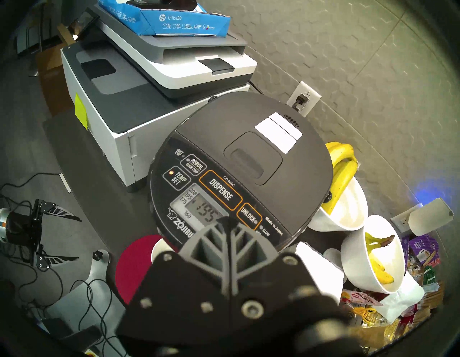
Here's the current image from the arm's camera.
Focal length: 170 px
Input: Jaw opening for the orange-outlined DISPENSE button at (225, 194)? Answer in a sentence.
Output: From the image, the width of the orange-outlined DISPENSE button at (225, 194) is estimated at 0.017 metres.
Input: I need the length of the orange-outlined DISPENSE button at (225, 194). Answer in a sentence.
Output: End to end, the orange-outlined DISPENSE button at (225, 194) spans about 0.044 metres.
